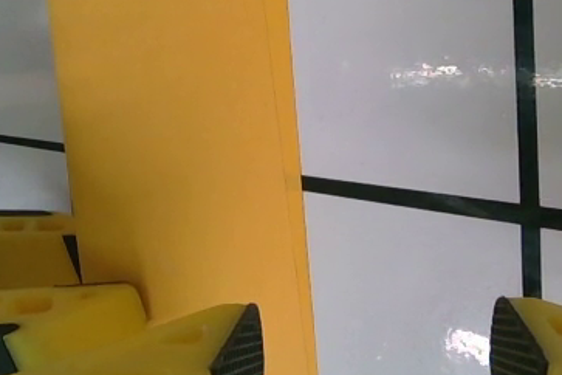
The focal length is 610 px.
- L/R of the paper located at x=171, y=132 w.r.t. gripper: left
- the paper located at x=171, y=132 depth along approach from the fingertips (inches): 3
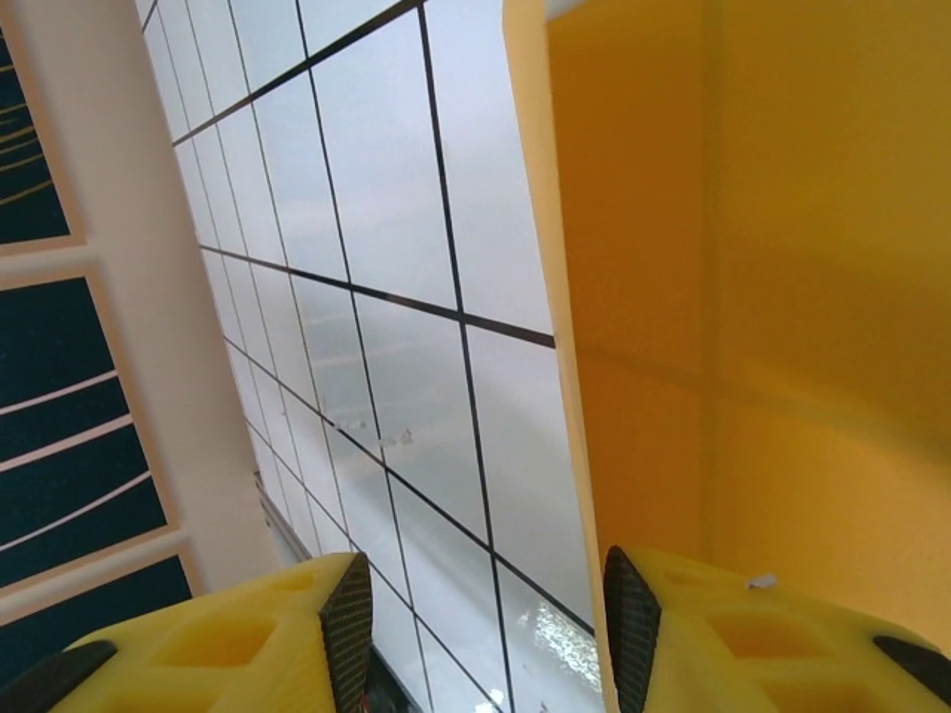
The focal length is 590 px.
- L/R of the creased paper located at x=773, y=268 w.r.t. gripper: right
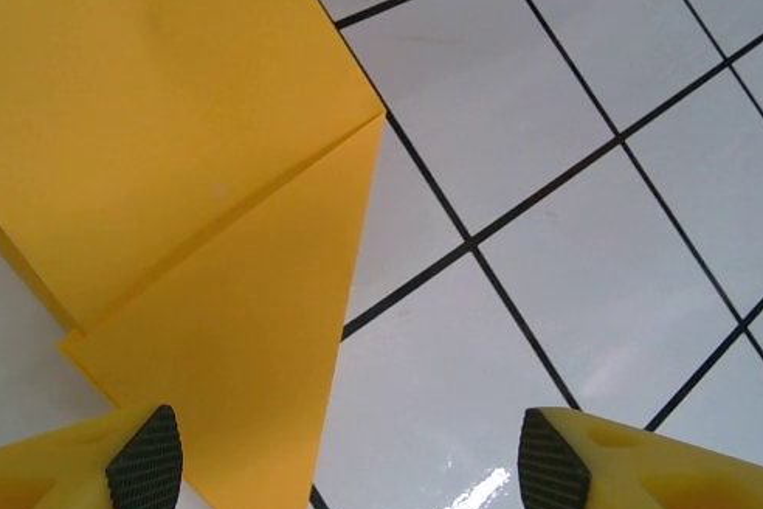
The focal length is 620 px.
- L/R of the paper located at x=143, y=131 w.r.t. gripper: left
